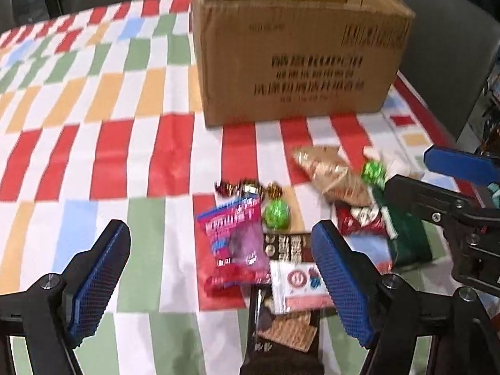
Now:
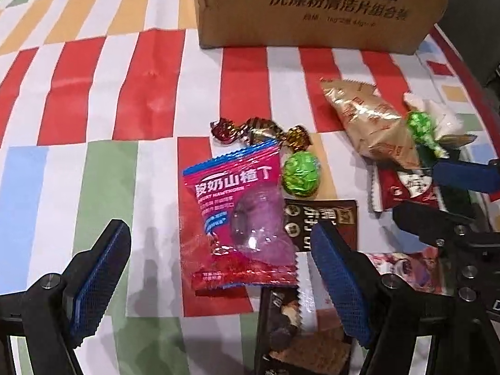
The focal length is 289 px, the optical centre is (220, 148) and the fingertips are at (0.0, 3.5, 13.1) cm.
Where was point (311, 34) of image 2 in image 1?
[287, 111]
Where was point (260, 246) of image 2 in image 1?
[248, 261]
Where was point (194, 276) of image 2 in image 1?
[205, 282]
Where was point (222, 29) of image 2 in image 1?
[221, 113]
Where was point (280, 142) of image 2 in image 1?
[261, 194]
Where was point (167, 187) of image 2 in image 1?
[186, 227]
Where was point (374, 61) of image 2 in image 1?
[340, 124]
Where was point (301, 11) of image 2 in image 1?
[277, 96]
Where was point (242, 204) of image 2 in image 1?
[236, 234]
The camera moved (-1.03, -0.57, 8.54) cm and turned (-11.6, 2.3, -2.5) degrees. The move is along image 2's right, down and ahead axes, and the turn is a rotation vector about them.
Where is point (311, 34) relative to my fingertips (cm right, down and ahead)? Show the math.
Same point in image 1: (287, 111)
Lens distortion: too large to triangulate
Estimated depth ≈ 22.6 cm
Right of the camera ≈ 7.8 cm
Down from the camera ≈ -9.8 cm
From the fingertips = (right, down, depth) − fingertips = (7.8, -9.8, 22.6) − (0.0, 3.5, 13.1) = (7.8, -13.3, 9.5) cm
Between the fingers? no
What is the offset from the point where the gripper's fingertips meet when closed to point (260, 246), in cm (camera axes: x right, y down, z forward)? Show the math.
Same point in image 1: (248, 261)
Lens distortion: too large to triangulate
Estimated depth ≈ 12.9 cm
Right of the camera ≈ 1.9 cm
Down from the camera ≈ 4.6 cm
From the fingertips = (right, down, depth) − fingertips = (1.9, 4.6, 12.9) − (0.0, 3.5, 13.1) = (1.9, 1.1, -0.2) cm
Between the fingers? maybe
